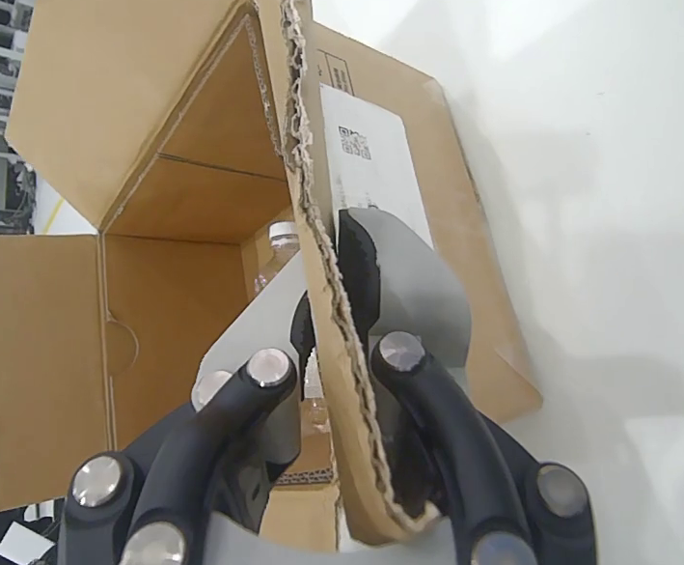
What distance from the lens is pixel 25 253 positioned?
0.402m

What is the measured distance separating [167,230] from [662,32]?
0.414 meters

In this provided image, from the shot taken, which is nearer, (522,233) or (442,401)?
(442,401)

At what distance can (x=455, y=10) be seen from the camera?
1.037 feet

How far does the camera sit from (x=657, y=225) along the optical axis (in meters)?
0.233

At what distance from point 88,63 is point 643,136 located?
0.325 meters

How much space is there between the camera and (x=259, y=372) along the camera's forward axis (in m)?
0.088

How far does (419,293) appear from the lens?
0.345 ft

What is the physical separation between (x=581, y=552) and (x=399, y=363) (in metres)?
0.040

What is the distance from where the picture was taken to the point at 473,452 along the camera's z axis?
0.240 feet

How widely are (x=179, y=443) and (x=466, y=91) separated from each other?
1.010 ft

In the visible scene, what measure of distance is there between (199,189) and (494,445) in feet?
1.120

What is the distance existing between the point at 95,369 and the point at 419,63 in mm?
376

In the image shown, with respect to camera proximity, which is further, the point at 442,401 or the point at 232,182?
the point at 232,182

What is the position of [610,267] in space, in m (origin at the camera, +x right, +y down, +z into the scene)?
(0.146, -0.008, 0.250)

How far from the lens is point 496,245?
0.301 m

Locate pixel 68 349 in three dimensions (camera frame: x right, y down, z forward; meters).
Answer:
(-0.241, 0.058, 0.403)

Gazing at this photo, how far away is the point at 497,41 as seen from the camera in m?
0.294

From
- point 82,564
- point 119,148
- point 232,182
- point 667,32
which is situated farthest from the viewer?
point 232,182

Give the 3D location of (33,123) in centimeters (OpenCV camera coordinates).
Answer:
(-24.0, -12.2, 33.9)

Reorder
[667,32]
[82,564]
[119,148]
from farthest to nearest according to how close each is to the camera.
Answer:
[119,148], [667,32], [82,564]

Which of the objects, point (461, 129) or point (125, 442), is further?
point (125, 442)

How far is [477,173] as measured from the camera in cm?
31.0
